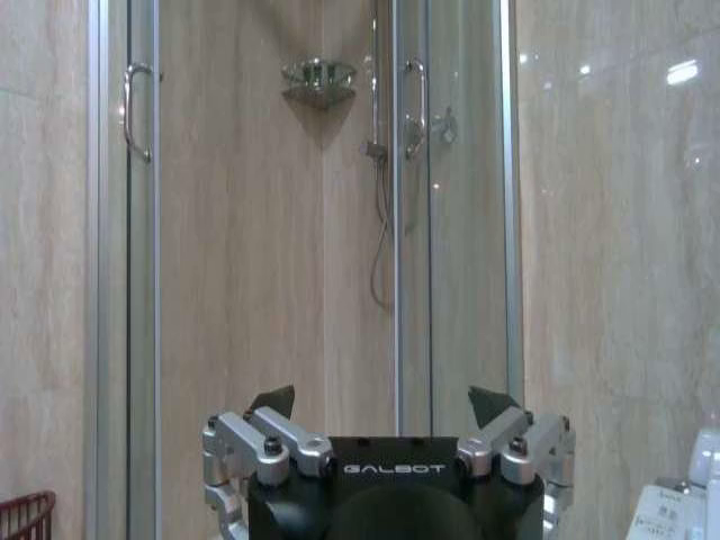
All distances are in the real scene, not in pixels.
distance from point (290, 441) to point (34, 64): 126 cm
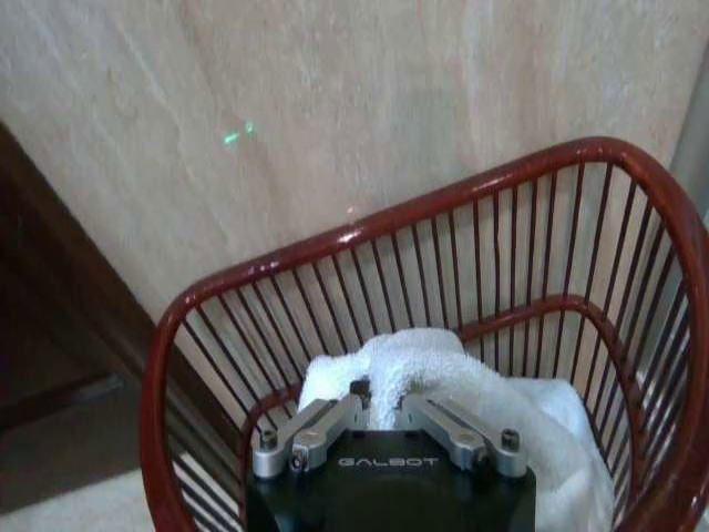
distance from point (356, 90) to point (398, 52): 3 cm
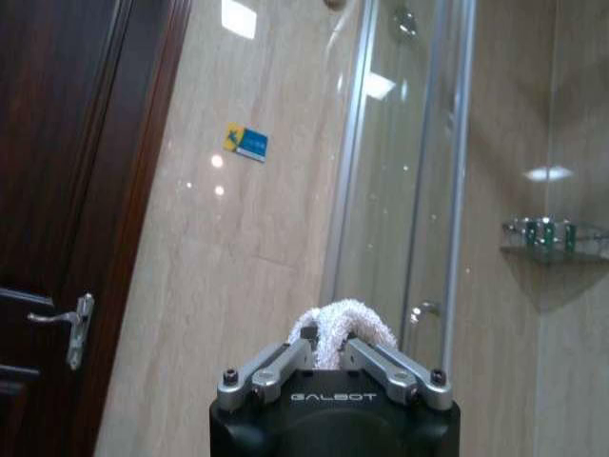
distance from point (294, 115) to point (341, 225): 28 cm
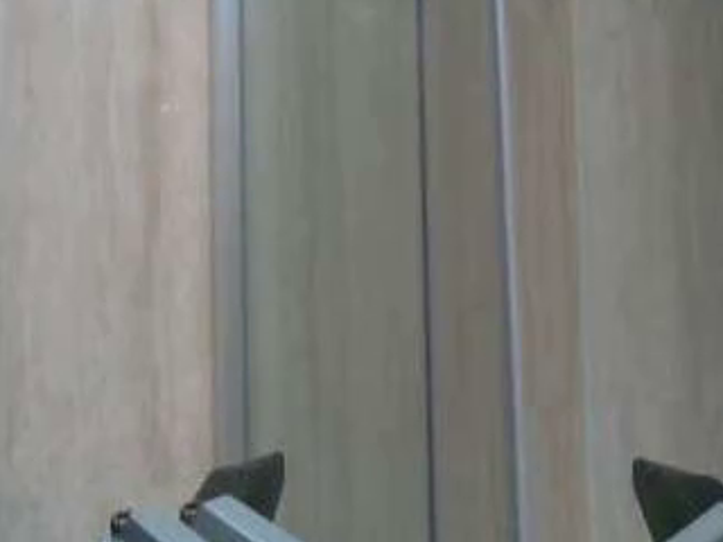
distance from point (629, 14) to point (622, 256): 36 cm
